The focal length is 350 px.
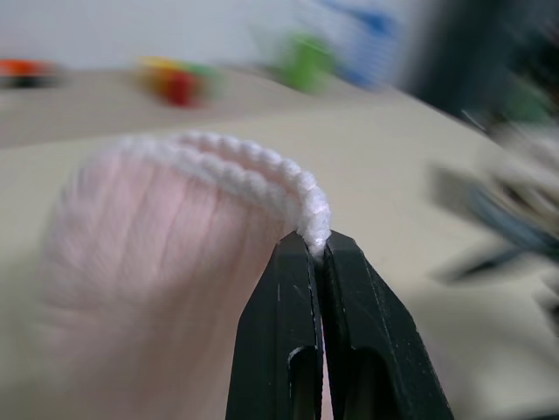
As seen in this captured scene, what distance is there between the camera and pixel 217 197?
0.116 metres

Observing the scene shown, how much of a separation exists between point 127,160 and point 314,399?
10.2cm

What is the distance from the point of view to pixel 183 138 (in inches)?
4.99

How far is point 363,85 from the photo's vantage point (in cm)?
78.8

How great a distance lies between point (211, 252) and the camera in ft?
0.376

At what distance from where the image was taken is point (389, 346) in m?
0.059

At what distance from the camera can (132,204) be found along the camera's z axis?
0.398ft

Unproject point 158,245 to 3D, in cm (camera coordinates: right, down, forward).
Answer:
(-4.2, 1.2, 11.8)

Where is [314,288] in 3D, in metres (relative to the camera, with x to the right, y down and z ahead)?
(0.007, 0.016, 0.071)

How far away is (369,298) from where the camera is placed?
67 millimetres

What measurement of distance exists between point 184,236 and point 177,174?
22mm

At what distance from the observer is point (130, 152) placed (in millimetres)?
125

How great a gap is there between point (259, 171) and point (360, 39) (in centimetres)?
79.2

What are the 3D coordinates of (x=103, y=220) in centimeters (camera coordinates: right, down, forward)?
(-6.2, 0.3, 12.1)

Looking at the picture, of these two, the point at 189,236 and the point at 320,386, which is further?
the point at 189,236

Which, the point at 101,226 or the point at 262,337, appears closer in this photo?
the point at 262,337

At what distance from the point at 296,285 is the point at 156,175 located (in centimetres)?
7.6

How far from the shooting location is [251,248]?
110 millimetres

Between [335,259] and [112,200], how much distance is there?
0.284 ft

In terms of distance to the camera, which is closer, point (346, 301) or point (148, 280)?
point (346, 301)

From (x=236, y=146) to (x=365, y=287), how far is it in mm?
68
